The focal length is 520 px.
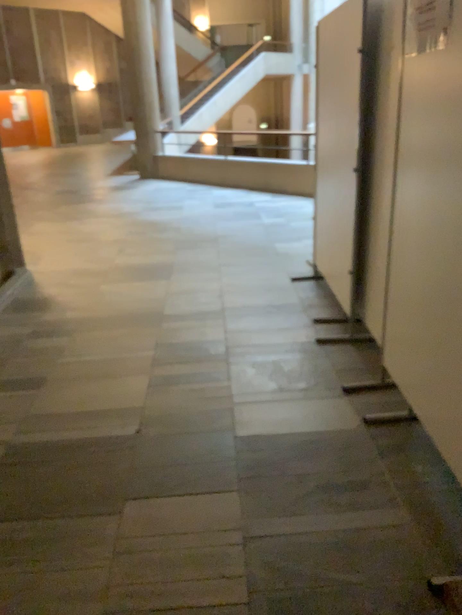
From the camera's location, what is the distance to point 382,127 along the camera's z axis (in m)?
2.53

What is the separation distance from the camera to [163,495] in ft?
6.78

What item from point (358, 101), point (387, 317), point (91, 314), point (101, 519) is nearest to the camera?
point (101, 519)

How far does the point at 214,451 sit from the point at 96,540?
24.9 inches

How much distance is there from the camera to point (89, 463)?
228cm

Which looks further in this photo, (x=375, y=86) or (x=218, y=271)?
(x=218, y=271)

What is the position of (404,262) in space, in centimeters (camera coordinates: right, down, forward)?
(75, -19, 225)

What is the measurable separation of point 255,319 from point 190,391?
1007 mm

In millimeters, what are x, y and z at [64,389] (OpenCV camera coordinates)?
(-930, 466, 2891)

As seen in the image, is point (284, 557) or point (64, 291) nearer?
point (284, 557)

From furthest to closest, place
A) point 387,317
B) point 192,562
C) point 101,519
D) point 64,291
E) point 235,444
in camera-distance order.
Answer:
point 64,291 → point 387,317 → point 235,444 → point 101,519 → point 192,562

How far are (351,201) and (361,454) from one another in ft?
4.84

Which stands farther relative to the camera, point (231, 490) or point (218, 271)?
point (218, 271)

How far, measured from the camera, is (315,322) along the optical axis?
140 inches

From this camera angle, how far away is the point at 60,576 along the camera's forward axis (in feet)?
5.70

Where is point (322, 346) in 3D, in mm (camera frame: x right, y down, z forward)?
(560, 250, 3215)

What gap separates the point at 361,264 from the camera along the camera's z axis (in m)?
3.10

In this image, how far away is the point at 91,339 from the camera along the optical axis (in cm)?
349

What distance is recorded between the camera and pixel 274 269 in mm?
4672

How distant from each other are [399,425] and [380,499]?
504 millimetres

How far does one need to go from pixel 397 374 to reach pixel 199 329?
1505 mm

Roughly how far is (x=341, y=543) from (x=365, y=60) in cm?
235

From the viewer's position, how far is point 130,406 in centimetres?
270
